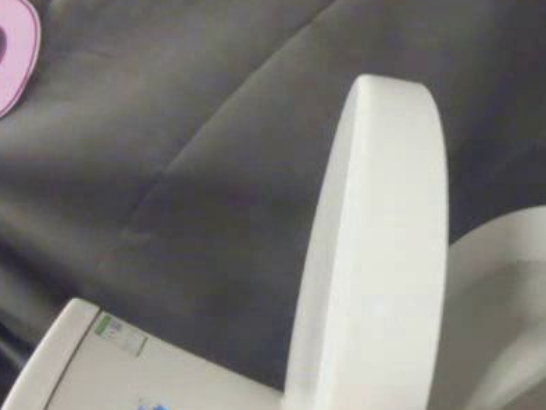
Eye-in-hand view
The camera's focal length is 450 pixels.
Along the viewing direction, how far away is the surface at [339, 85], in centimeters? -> About 62.5 centimeters
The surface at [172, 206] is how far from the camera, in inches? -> About 29.2 inches
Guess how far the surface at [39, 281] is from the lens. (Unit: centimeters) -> About 77.1 centimeters
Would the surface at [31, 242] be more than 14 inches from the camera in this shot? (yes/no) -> Yes
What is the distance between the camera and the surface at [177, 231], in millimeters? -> About 761 millimeters
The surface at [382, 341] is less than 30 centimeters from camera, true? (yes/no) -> Yes
